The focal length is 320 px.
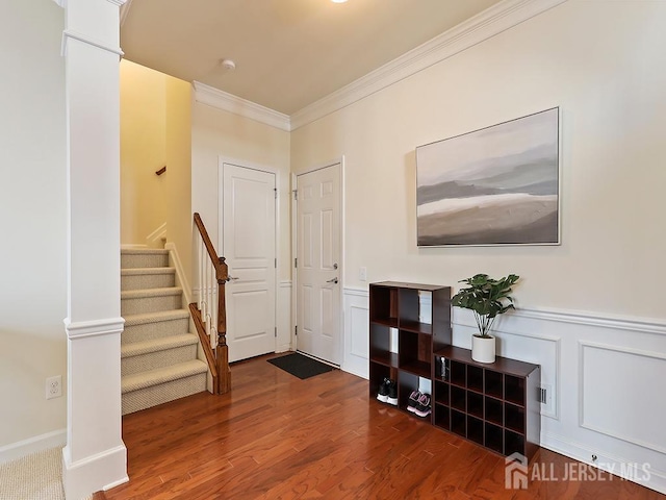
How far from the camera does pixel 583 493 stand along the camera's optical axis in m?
1.62

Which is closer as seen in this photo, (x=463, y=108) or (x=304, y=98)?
(x=463, y=108)

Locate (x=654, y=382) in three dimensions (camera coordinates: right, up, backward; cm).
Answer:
(166, -68, -166)

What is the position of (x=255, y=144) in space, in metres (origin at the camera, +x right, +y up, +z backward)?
(-0.89, 1.22, -3.71)

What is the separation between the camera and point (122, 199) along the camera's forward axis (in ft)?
13.7

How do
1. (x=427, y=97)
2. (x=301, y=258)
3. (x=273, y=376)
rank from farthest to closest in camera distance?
(x=301, y=258), (x=273, y=376), (x=427, y=97)

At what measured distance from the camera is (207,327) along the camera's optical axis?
3059 mm

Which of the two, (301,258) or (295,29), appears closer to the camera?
(295,29)

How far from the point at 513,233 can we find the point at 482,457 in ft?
4.51

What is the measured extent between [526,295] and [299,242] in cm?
247

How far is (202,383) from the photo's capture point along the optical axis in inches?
109

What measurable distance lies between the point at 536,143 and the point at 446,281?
3.60ft

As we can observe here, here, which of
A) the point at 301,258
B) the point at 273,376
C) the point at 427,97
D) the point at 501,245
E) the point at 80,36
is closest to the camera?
the point at 80,36

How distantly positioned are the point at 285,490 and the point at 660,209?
7.81 feet

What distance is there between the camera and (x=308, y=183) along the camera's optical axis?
3.74 meters

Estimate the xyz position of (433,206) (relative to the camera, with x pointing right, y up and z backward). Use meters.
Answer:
(0.78, 0.34, -2.52)

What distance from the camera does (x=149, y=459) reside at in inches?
73.7

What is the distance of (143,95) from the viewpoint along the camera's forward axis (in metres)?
4.32

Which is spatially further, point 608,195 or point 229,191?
point 229,191

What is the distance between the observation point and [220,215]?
342 cm

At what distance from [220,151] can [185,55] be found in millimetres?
929

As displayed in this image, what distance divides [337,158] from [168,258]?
85.3 inches

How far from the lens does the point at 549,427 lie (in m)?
1.99
